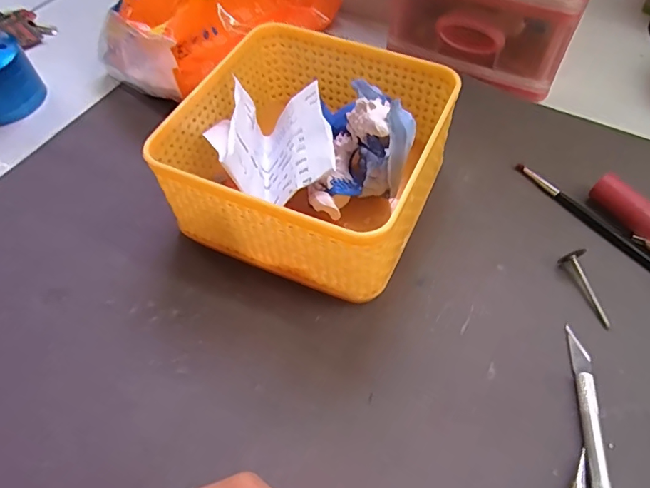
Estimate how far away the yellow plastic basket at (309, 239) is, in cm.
26.8
